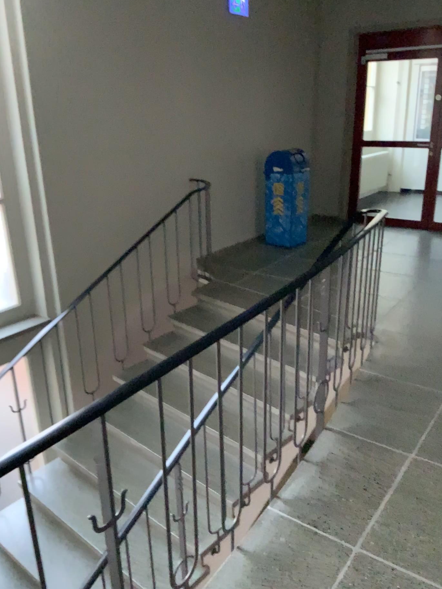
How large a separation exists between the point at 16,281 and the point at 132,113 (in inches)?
67.8

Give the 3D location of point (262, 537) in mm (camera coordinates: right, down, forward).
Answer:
(160, 937, 2004)

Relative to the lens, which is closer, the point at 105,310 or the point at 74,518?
the point at 74,518

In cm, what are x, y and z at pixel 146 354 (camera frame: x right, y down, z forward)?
(-64, 52, 447)

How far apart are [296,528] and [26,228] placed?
2974 millimetres

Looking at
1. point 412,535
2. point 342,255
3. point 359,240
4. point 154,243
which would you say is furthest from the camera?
point 154,243

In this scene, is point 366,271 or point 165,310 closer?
point 366,271

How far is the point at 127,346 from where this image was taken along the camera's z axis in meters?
4.53

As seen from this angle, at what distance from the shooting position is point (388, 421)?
269 cm

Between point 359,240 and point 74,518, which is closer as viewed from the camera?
point 359,240

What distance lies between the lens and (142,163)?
4.61 meters

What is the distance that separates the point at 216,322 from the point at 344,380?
1.64 m

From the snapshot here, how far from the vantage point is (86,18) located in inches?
151

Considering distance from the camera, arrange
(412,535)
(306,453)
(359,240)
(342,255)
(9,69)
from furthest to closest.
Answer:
1. (9,69)
2. (359,240)
3. (342,255)
4. (306,453)
5. (412,535)

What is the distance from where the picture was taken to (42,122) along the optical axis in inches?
147

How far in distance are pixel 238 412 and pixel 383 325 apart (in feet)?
7.09

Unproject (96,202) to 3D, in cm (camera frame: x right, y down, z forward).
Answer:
(-104, -77, 427)

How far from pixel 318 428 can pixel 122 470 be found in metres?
1.45

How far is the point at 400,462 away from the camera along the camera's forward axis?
7.82ft

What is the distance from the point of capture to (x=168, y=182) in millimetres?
4953

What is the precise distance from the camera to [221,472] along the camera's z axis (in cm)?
211

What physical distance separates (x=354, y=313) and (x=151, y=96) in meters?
2.76

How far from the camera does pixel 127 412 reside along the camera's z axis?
389 cm
